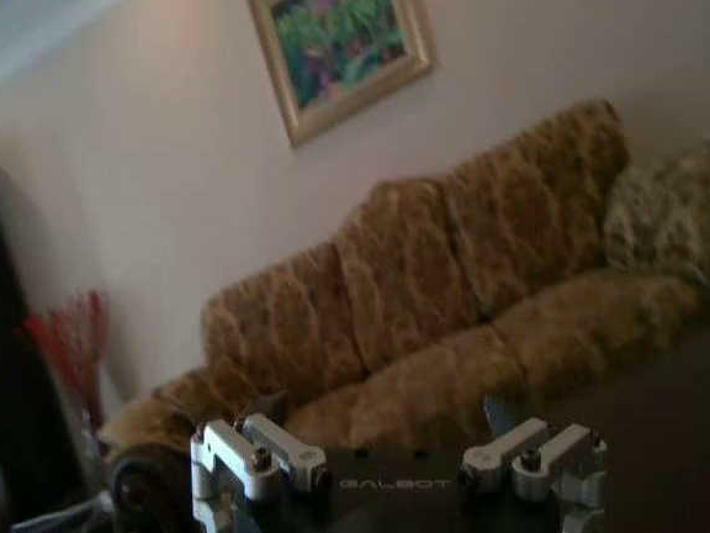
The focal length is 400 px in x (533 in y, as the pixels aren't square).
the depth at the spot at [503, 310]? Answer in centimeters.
163.7 centimeters
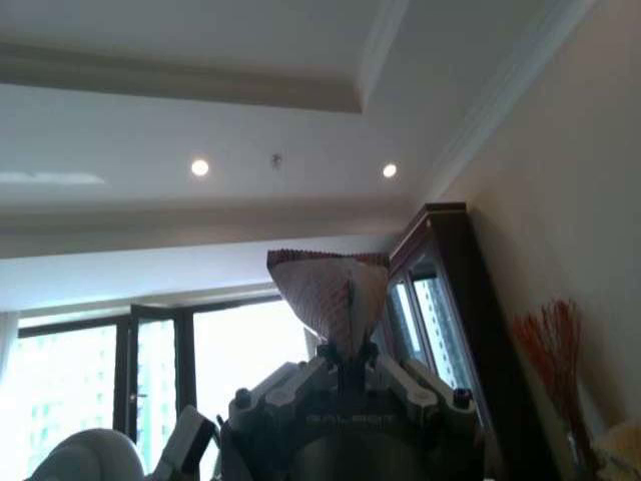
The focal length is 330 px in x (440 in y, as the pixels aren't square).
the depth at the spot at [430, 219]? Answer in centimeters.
255.3 centimeters
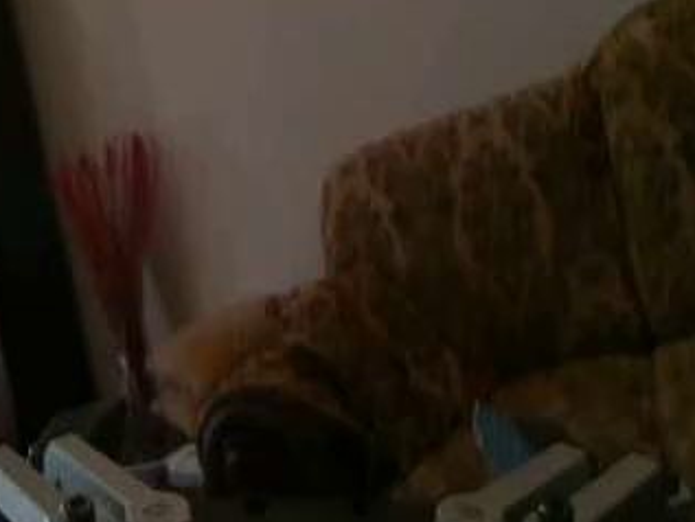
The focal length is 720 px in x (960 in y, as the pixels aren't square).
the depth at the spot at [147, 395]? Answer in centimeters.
232.7 centimeters
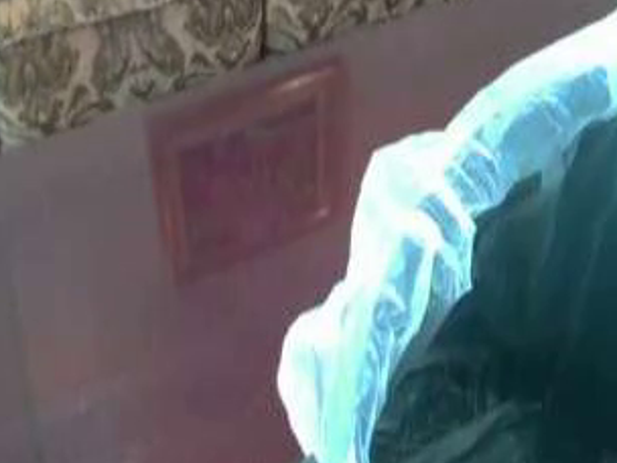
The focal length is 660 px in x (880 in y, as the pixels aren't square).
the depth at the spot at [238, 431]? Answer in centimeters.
55.6 centimeters
